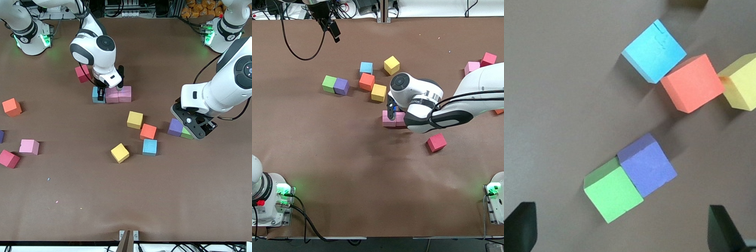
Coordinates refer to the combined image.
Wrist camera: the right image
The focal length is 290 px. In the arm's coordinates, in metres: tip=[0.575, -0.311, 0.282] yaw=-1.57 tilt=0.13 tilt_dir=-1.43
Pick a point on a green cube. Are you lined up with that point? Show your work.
Green cube: at (614, 189)
Where the gripper would land: (610, 137)
Error right in the picture ≈ 0.002 m
Error up in the picture ≈ -0.062 m
Picture right, in the arm's axes = (cos(yaw), sin(yaw)) = (cos(-1.57), sin(-1.57)) = (0.001, -1.000)
Picture up, in the arm's axes = (-sin(yaw), cos(yaw)) = (1.000, 0.001)
Move = error right × picture right + error up × picture up = 0.002 × (0.001, -1.000) + (-0.062) × (1.000, 0.001) = (-0.062, -0.002) m
New position = tip + move = (0.575, -0.311) + (-0.062, -0.002) = (0.513, -0.313) m
Length of the move = √((-0.062)² + (-0.002)²) = 0.062 m
Lined up (within 0.02 m)? 0.062 ≥ 0.02, so no
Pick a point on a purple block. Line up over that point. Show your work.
Purple block: at (647, 164)
Where the gripper would land: (610, 137)
Error right in the picture ≈ 0.047 m
Error up in the picture ≈ -0.030 m
Picture right, in the arm's axes = (cos(yaw), sin(yaw)) = (cos(-1.57), sin(-1.57)) = (0.001, -1.000)
Picture up, in the arm's axes = (-sin(yaw), cos(yaw)) = (1.000, 0.001)
Move = error right × picture right + error up × picture up = 0.047 × (0.001, -1.000) + (-0.030) × (1.000, 0.001) = (-0.030, -0.047) m
New position = tip + move = (0.575, -0.311) + (-0.030, -0.047) = (0.545, -0.358) m
Length of the move = √((-0.030)² + (-0.047)²) = 0.056 m
Lined up before the move (within 0.02 m)? 0.056 ≥ 0.02, so no
